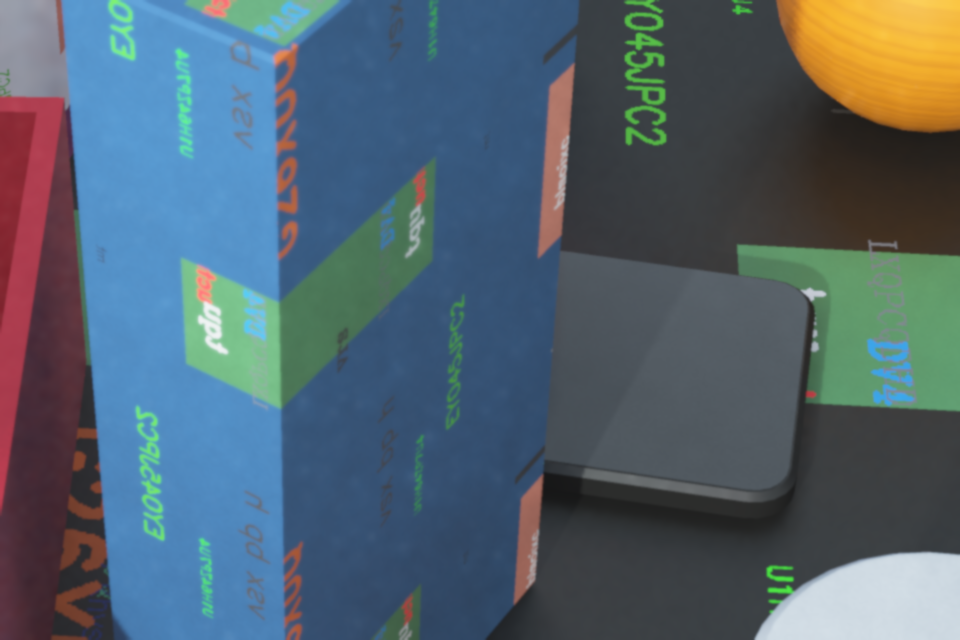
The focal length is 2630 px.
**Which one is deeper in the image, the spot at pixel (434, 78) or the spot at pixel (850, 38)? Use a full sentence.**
Between the spot at pixel (434, 78) and the spot at pixel (850, 38), the one that lies farther from the camera is the spot at pixel (850, 38).

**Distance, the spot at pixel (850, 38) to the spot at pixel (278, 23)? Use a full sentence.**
The Euclidean distance from the spot at pixel (850, 38) to the spot at pixel (278, 23) measures 0.288m.

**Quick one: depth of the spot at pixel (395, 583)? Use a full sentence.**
Along the camera's viewing axis, the spot at pixel (395, 583) is 0.485m out.

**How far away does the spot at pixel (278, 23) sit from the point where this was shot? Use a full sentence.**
The camera sees the spot at pixel (278, 23) at a depth of 0.376m.

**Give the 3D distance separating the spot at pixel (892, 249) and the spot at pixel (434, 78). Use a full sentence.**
In the real scene, the spot at pixel (892, 249) and the spot at pixel (434, 78) are separated by 0.248m, point to point.

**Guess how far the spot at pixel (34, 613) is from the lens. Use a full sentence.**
Relative to the camera, the spot at pixel (34, 613) sits at a depth of 0.508m.

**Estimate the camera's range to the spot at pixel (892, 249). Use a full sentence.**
The distance between the lens and the spot at pixel (892, 249) is 0.638m.

